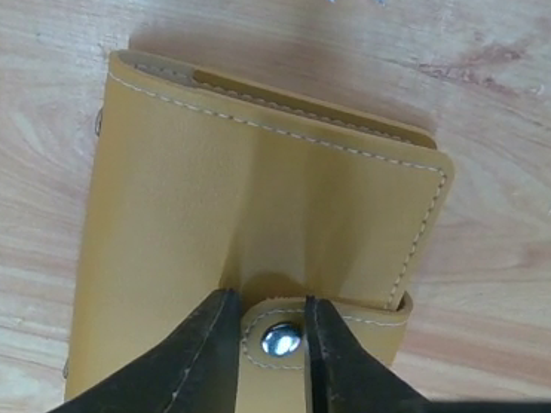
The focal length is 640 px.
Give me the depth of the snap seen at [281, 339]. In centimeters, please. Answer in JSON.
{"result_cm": 15.7}
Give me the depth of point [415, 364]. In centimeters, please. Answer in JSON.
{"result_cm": 17.8}
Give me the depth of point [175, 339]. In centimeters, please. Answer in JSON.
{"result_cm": 11.5}
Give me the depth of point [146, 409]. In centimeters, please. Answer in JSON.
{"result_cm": 8.3}
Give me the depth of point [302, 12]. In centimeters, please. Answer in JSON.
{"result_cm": 13.6}
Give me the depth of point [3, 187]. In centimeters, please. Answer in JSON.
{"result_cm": 15.9}
